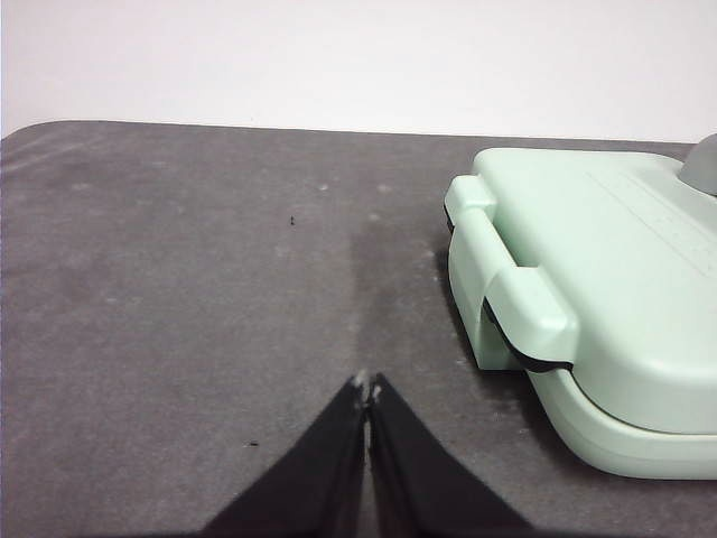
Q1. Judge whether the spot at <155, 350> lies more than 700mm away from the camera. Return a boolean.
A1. false

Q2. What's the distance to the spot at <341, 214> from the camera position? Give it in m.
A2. about 0.475m

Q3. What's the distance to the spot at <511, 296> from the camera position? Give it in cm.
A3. about 24.4cm

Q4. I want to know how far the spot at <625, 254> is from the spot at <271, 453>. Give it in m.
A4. about 0.201m

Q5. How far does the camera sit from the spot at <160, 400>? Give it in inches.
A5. about 10.7in

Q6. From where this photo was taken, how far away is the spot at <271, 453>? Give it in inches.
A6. about 9.8in

